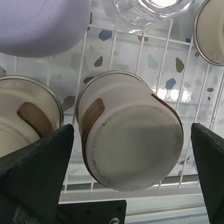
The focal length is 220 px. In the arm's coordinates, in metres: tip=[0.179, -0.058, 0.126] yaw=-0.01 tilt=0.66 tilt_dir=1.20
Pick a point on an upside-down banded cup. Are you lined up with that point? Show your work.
Upside-down banded cup: at (130, 145)
Where the gripper would land if lowered straight down: (133, 127)
Error right in the picture ≈ -0.006 m
Error up in the picture ≈ -0.004 m
Picture right, in the arm's axes = (cos(yaw), sin(yaw)) = (cos(-0.01), sin(-0.01)) = (1.000, -0.010)
Picture up, in the arm's axes = (-sin(yaw), cos(yaw)) = (0.010, 1.000)
Move = error right × picture right + error up × picture up = -0.006 × (1.000, -0.010) + (-0.004) × (0.010, 1.000) = (-0.006, -0.004) m
Target = tip + move = (0.179, -0.058) + (-0.006, -0.004) = (0.173, -0.062) m
Distance to move = √((-0.006)² + (-0.004)²) = 0.007 m
Lined up (within 0.02 m)? 0.007 < 0.02, so yes
